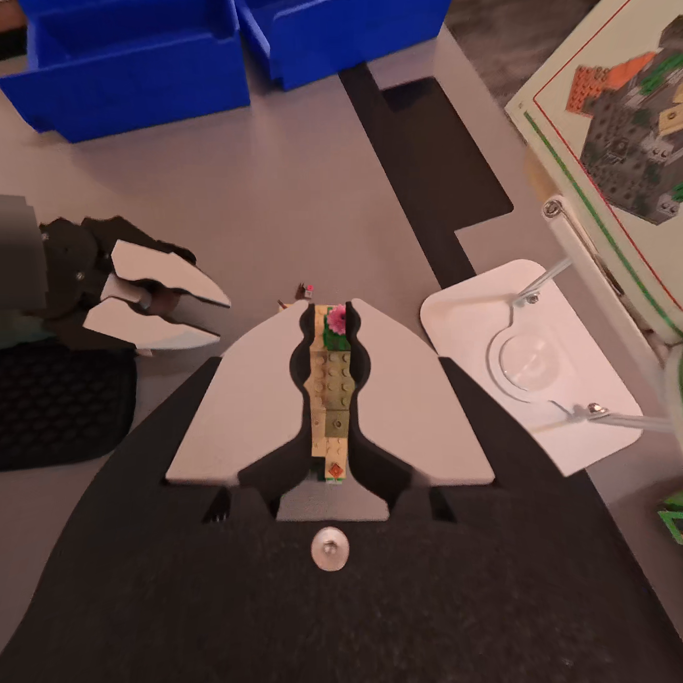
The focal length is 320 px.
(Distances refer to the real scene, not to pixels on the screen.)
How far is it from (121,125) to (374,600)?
1.952 ft

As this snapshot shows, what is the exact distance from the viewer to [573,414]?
348 millimetres

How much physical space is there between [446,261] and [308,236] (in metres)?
0.175

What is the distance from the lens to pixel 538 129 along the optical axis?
8.57 inches

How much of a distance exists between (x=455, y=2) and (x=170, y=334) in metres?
2.215

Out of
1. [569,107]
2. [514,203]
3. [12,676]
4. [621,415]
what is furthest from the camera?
[514,203]

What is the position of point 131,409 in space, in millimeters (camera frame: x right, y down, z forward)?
(-228, 72, 341)

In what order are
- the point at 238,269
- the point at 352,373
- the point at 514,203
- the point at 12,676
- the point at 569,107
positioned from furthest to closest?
the point at 514,203
the point at 238,269
the point at 569,107
the point at 352,373
the point at 12,676

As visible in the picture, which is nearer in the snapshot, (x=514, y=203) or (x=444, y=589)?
(x=444, y=589)

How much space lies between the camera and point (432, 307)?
0.376 meters

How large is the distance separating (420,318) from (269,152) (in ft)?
1.019

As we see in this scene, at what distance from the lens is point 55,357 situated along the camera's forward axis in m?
0.338

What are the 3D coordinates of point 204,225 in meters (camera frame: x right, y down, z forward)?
(-0.178, -0.153, 0.401)

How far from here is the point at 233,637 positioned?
4.3 cm

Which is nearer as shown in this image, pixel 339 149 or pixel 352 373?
pixel 352 373

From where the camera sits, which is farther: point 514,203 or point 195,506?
point 514,203

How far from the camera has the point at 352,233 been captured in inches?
15.84

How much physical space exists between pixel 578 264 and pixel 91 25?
2.372ft

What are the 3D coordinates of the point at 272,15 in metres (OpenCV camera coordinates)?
(-0.114, -0.538, 0.493)

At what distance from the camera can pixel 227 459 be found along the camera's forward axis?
6.7 cm

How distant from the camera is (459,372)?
92 millimetres

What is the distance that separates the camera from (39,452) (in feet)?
1.036

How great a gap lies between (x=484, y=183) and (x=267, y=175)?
293 mm
